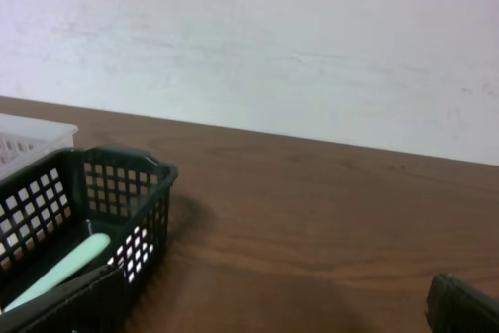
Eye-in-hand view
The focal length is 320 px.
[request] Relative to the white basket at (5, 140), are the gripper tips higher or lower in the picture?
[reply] lower
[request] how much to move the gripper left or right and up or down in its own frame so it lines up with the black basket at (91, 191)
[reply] 19.7 cm left, 8.5 cm down
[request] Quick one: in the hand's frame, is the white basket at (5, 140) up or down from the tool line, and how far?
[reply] 3.9 cm down
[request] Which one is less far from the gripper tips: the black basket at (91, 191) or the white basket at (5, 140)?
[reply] the black basket
